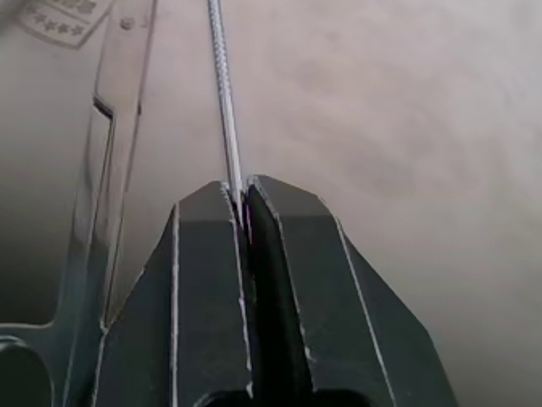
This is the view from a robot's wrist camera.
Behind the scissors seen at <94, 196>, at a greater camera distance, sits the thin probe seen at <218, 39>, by 1 inch.
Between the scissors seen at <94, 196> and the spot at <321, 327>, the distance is 2 inches.
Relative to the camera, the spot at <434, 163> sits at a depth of 5 inches.
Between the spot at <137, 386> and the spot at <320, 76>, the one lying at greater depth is the spot at <320, 76>.
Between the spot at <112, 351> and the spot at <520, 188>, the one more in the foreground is the spot at <112, 351>.
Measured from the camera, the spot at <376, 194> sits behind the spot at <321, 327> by 2 inches.
